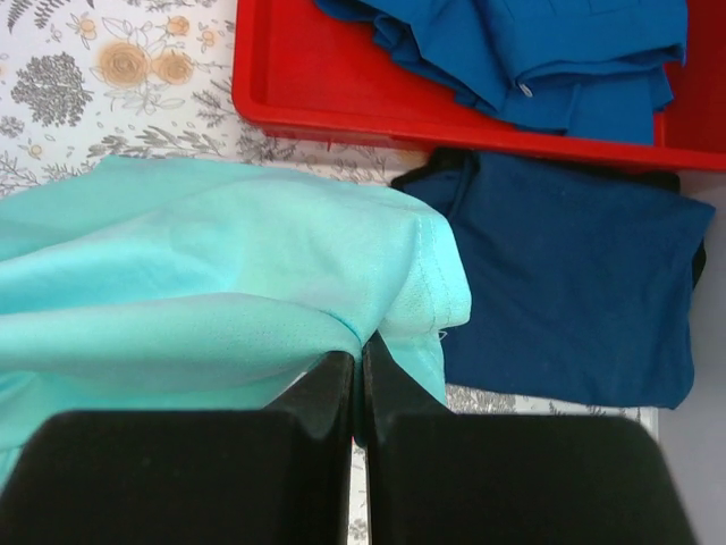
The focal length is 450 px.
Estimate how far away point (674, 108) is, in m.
0.434
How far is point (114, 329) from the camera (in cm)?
13.8
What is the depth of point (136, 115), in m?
0.374
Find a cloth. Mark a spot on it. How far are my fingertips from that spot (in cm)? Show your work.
Where the fingertips would meet: at (359, 335), depth ~ 14.9 cm
Cloth: at (579, 260), depth ~ 38.9 cm
Forward = object depth - fingertip depth = 38.9 - 14.9 = 24.0 cm
Right of the fingertips ~ 19.0 cm
Down from the fingertips ~ -3.4 cm
Total distance = sqrt(forward**2 + right**2 + down**2) = sqrt(24.0**2 + 19.0**2 + (-3.4)**2) = 30.8 cm
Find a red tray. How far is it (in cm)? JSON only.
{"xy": [313, 80], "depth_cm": 39.7}
